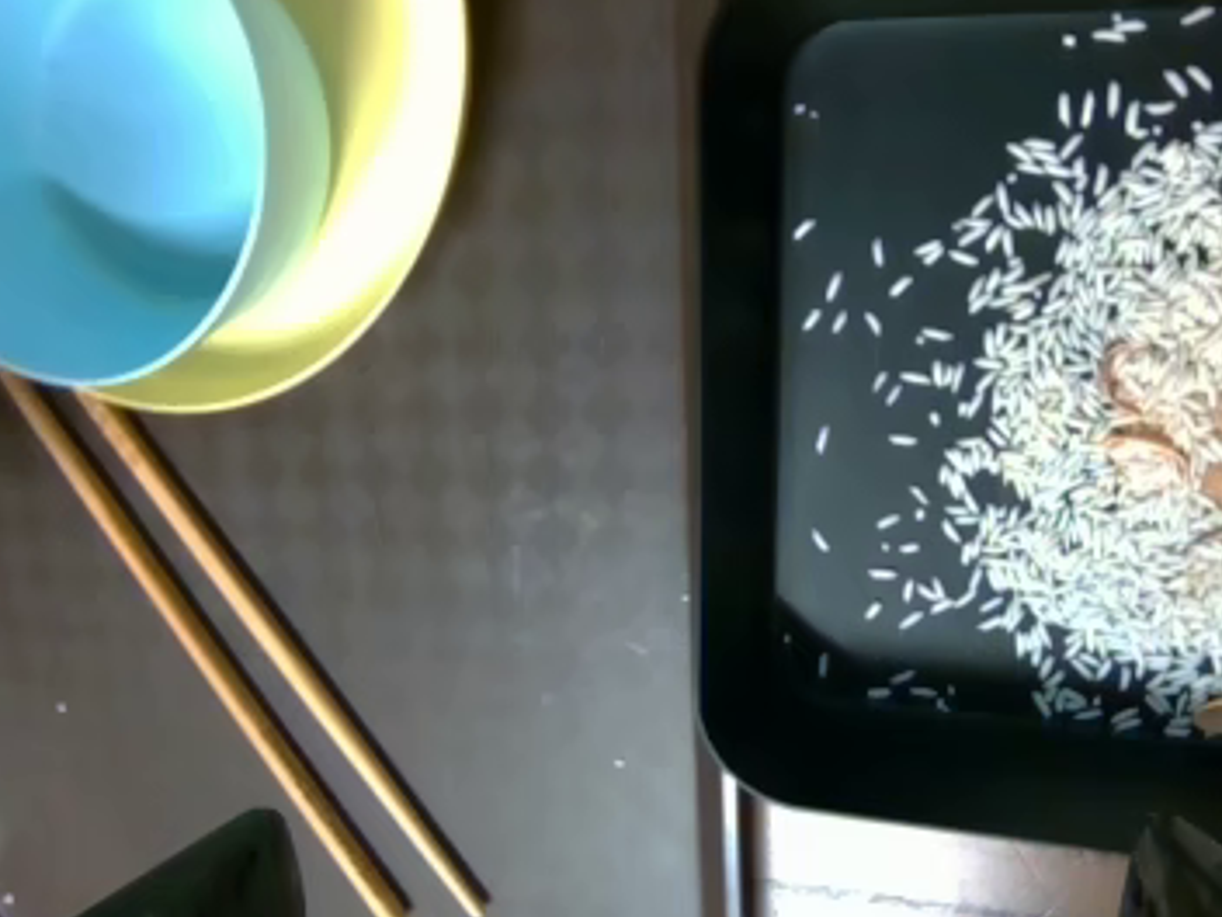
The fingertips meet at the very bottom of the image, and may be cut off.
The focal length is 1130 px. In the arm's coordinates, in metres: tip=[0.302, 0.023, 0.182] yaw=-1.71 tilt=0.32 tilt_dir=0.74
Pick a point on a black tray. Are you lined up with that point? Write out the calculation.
Black tray: pixel (890, 57)
Where the gripper would land: (897, 473)
Gap right in the picture ~ -0.005 m
Gap up in the picture ~ 0.095 m
Picture right, in the arm's axes = (cos(yaw), sin(yaw)) = (cos(-1.71), sin(-1.71)) = (-0.139, -0.990)
Picture up, in the arm's axes = (-sin(yaw), cos(yaw)) = (0.990, -0.139)
Move = gap right * picture right + gap up * picture up = -0.005 * (-0.139, -0.990) + 0.095 * (0.990, -0.139) = (0.095, -0.008) m
Target = tip + move = (0.302, 0.023) + (0.095, -0.008) = (0.397, 0.015) m
Length of the move = sqrt(0.095**2 + (-0.008)**2) = 0.095 m
Lined up (within 0.02 m)? 0.095 >= 0.02, so no
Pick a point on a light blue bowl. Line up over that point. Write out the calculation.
Light blue bowl: pixel (57, 92)
Where the gripper would land: (897, 473)
Gap right in the picture ~ -0.230 m
Gap up in the picture ~ 0.094 m
Picture right, in the arm's axes = (cos(yaw), sin(yaw)) = (cos(-1.71), sin(-1.71)) = (-0.139, -0.990)
Picture up, in the arm's axes = (-sin(yaw), cos(yaw)) = (0.990, -0.139)
Move = gap right * picture right + gap up * picture up = -0.230 * (-0.139, -0.990) + 0.094 * (0.990, -0.139) = (0.125, 0.215) m
Target = tip + move = (0.302, 0.023) + (0.125, 0.215) = (0.427, 0.238) m
Length of the move = sqrt(0.125**2 + 0.215**2) = 0.249 m
Lined up before moving (within 0.02 m)? 0.249 >= 0.02, so no
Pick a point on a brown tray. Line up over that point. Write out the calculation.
Brown tray: pixel (442, 498)
Where the gripper would land: (897, 473)
Gap right in the picture ~ -0.123 m
Gap up in the picture ~ -0.015 m
Picture right, in the arm's axes = (cos(yaw), sin(yaw)) = (cos(-1.71), sin(-1.71)) = (-0.139, -0.990)
Picture up, in the arm's axes = (-sin(yaw), cos(yaw)) = (0.990, -0.139)
Move = gap right * picture right + gap up * picture up = -0.123 * (-0.139, -0.990) + (-0.015) * (0.990, -0.139) = (0.002, 0.124) m
Target = tip + move = (0.302, 0.023) + (0.002, 0.124) = (0.304, 0.147) m
Length of the move = sqrt(0.002**2 + 0.124**2) = 0.124 m
Lined up before moving (within 0.02 m)? 0.124 >= 0.02, so no
